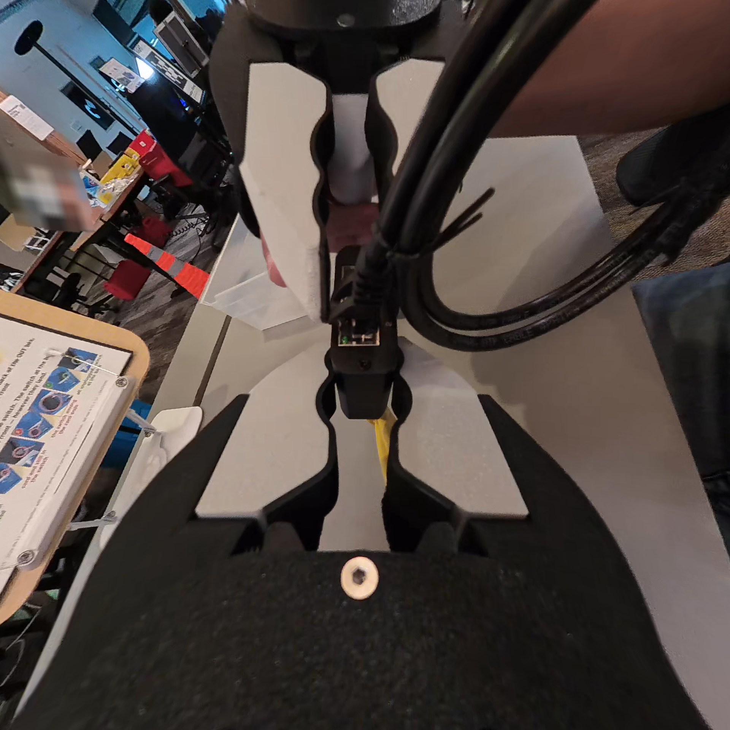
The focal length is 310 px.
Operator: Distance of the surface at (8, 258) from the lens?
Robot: 426.4 cm
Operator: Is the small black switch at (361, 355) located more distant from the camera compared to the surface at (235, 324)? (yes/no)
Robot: no
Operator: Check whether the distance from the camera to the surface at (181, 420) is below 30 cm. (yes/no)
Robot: no
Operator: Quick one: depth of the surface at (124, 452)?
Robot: 178.4 cm
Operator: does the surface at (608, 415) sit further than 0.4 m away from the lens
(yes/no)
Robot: no
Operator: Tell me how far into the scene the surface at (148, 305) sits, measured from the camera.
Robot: 331.6 cm
